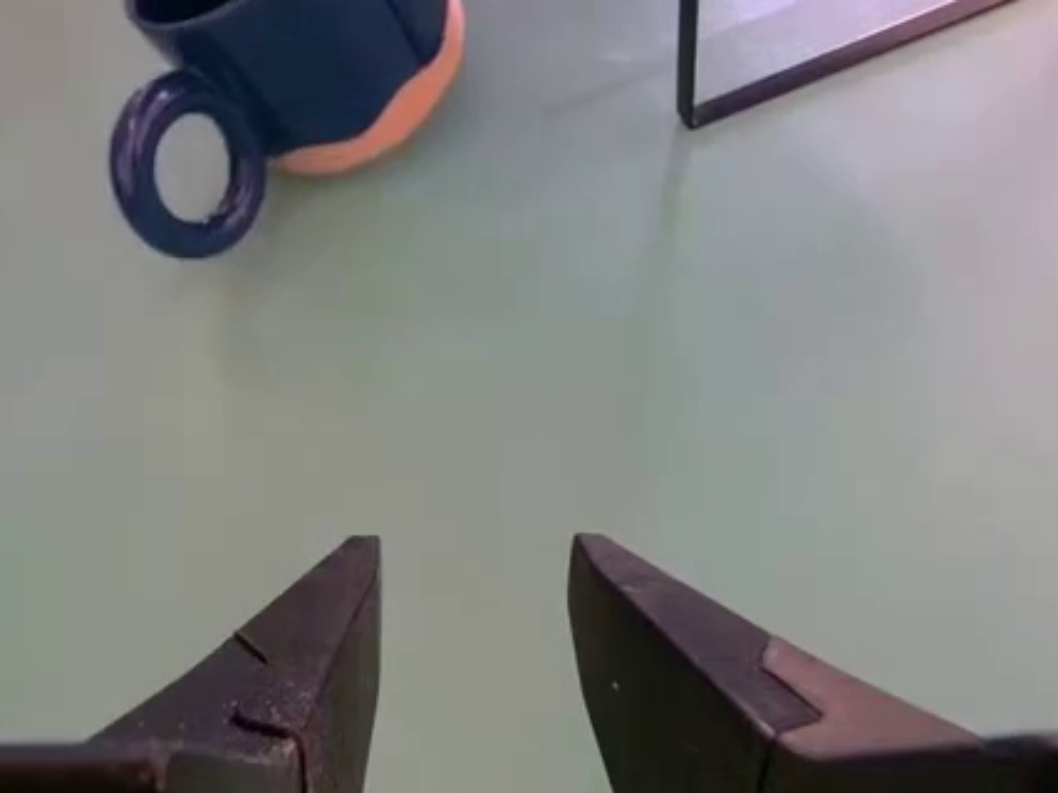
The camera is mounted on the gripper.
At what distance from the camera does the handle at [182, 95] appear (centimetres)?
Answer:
27.7 centimetres
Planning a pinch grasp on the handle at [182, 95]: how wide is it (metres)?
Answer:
0.055 metres
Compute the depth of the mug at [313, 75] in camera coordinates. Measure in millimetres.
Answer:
279 millimetres
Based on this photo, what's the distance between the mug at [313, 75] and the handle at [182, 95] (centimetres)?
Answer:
4.6 centimetres
